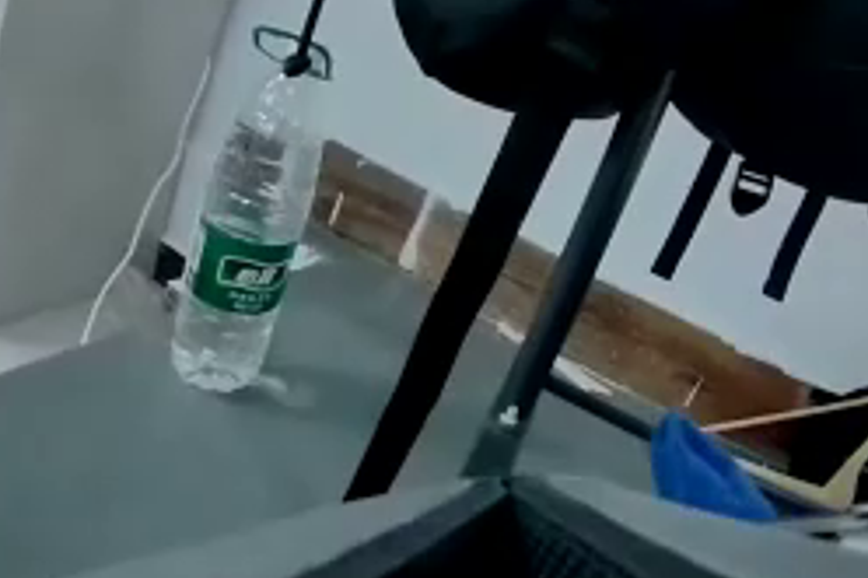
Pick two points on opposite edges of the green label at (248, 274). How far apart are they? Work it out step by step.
Physical span ≈ 7.4 cm
Edge pixels: (201, 263), (286, 284)
Apparent span = sqrt((286 - 201)^2 + (284 - 263)^2) = 88 px
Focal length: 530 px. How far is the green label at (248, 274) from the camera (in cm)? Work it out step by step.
Depth = focal length * physical span / apparent span = 530 * 7.4 / 88 = 44.6 cm
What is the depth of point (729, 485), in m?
0.269
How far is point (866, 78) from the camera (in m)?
0.233
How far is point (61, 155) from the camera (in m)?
0.689
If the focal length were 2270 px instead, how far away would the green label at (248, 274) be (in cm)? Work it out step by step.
Depth = focal length * physical span / apparent span = 2270 * 7.4 / 88 = 190.9 cm
